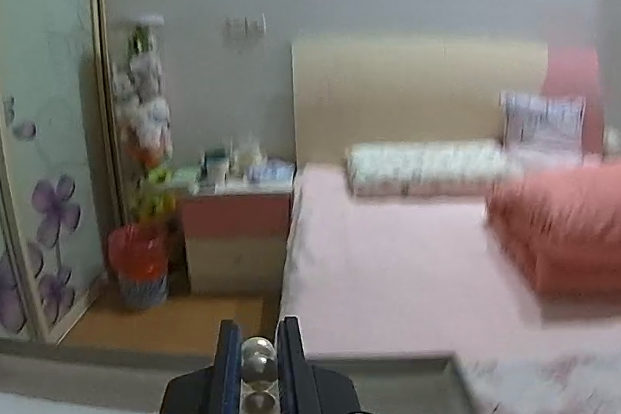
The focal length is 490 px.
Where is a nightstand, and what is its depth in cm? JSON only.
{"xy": [236, 228], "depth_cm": 190.7}
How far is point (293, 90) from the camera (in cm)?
205.8
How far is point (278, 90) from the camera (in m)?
2.075
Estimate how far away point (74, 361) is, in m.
0.302
